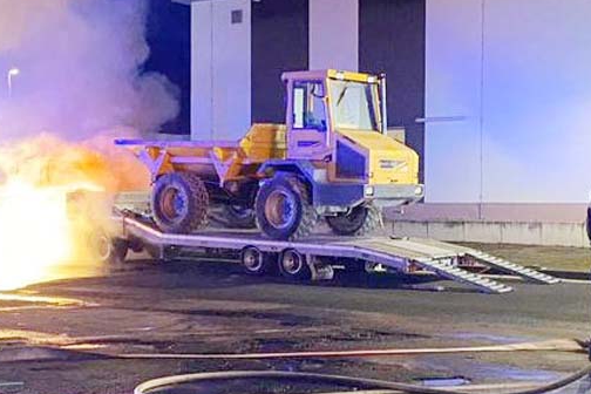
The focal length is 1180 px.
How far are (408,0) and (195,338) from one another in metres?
19.6

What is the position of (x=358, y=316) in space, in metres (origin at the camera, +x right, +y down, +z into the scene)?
(0.72, 1.35, 13.39)

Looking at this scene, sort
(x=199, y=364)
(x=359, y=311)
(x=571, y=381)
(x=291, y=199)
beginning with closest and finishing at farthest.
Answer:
1. (x=571, y=381)
2. (x=199, y=364)
3. (x=359, y=311)
4. (x=291, y=199)

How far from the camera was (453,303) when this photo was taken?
1475 centimetres

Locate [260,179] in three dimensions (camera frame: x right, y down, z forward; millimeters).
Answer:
(-554, -275, 19297)

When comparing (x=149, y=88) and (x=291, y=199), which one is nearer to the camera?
(x=291, y=199)

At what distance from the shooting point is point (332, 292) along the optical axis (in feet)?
53.5

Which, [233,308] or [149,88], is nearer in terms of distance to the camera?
[233,308]

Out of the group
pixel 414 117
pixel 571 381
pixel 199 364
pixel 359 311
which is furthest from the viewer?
pixel 414 117

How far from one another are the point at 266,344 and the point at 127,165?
37.7 ft

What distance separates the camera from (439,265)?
1638 cm

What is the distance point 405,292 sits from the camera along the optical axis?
53.3 feet

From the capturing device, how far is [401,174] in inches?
731

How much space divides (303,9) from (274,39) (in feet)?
4.10

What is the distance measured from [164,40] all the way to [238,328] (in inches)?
1002

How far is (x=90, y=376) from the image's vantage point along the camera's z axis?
9353 mm

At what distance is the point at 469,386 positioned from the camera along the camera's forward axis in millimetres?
8790

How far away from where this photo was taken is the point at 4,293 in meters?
15.8

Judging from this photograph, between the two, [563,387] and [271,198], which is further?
[271,198]

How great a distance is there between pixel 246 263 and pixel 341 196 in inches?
82.9

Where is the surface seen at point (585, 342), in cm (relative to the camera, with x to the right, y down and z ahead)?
(276, 139, 1103)

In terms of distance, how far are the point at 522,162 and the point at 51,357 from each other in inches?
738

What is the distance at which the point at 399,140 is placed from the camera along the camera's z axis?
1993 centimetres
